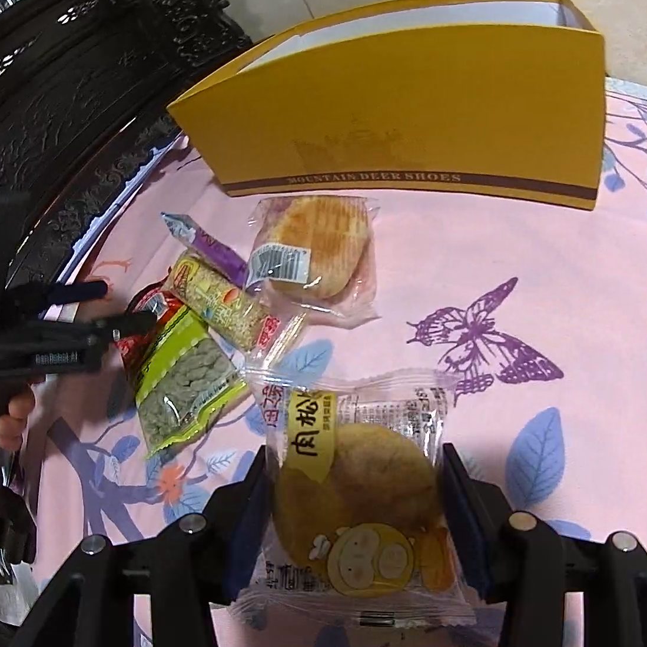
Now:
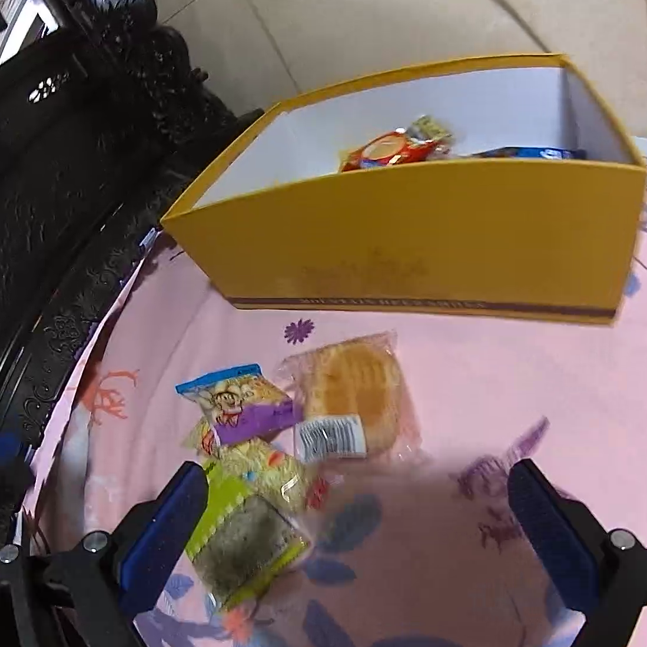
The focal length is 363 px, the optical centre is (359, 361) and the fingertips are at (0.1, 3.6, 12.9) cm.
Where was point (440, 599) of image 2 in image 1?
[383, 451]
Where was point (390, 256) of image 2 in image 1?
[369, 126]
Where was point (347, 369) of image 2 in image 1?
[314, 213]
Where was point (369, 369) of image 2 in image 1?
[335, 217]
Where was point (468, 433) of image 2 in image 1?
[432, 287]
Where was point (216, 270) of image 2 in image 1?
[214, 155]
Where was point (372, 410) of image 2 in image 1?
[326, 249]
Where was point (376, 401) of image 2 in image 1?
[333, 243]
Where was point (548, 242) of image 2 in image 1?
[513, 105]
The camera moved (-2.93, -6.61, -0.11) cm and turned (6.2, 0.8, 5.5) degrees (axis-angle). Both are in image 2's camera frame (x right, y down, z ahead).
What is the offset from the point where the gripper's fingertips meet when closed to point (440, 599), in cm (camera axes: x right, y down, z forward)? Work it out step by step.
Match in image 1: (383, 451)
Lens distortion: too large to triangulate
Estimated depth ≈ 15.7 cm
Right of the camera ≈ 4.2 cm
Down from the camera ≈ 12.5 cm
From the fingertips = (right, down, depth) − fingertips = (4.2, 12.5, 15.7) − (0.1, 3.6, 12.9) = (4.1, 8.9, 2.8) cm
Between the fingers? no
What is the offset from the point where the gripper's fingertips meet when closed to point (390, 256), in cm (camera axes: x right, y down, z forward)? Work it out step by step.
Match in image 1: (369, 126)
Lens distortion: too large to triangulate
Estimated depth ≈ 21.2 cm
Right of the camera ≈ 1.8 cm
Down from the camera ≈ -6.3 cm
From the fingertips = (right, down, depth) − fingertips = (1.8, -6.3, 21.2) − (0.1, 3.6, 12.9) = (1.7, -9.9, 8.3) cm
Between the fingers? no
